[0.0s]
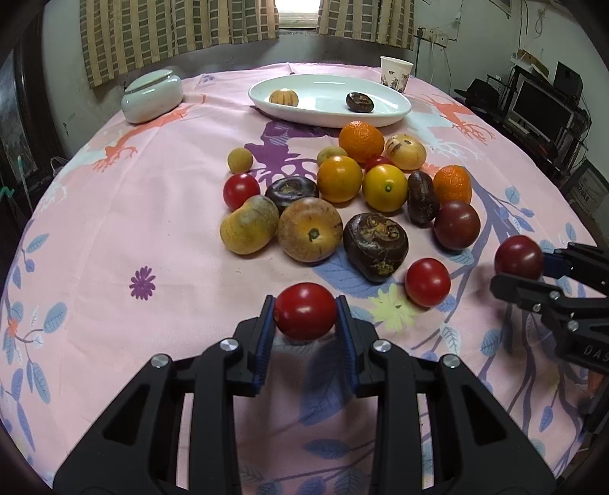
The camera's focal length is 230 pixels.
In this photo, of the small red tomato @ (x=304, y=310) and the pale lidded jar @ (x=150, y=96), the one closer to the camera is the small red tomato.
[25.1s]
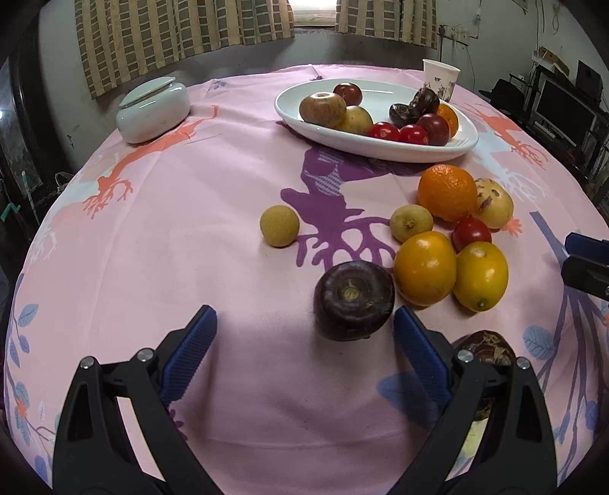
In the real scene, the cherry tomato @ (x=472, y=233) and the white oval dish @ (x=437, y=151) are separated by 78 millimetres, point to point.
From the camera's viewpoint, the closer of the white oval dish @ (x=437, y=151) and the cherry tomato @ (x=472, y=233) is the cherry tomato.
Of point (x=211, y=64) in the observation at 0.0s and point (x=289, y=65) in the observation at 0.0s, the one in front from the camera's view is point (x=289, y=65) in the observation at 0.0s.
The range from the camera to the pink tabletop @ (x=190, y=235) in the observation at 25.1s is 160 millimetres.
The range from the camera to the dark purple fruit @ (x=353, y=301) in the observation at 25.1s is 107 millimetres.
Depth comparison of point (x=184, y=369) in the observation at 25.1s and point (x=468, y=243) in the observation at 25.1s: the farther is point (x=468, y=243) in the observation at 25.1s.
